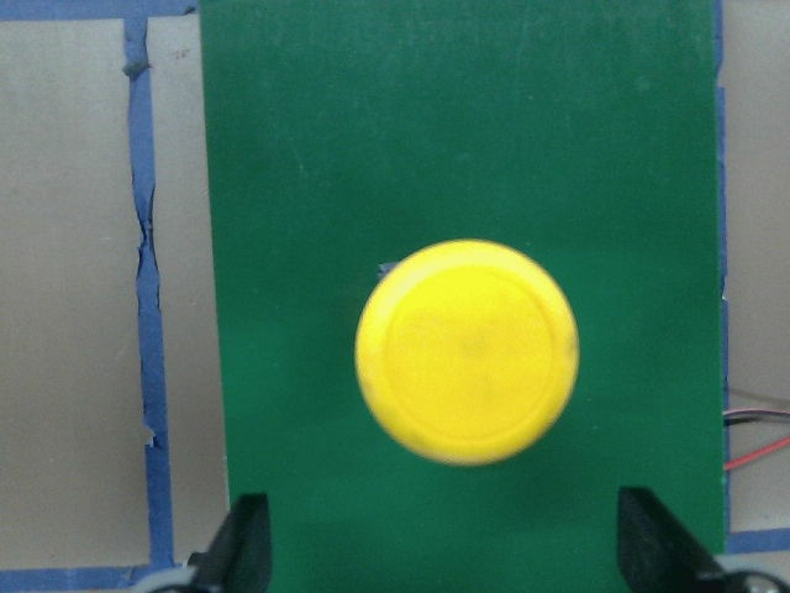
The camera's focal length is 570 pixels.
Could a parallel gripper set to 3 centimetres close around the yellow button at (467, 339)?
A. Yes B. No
B
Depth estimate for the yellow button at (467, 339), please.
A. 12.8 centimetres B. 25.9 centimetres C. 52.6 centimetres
A
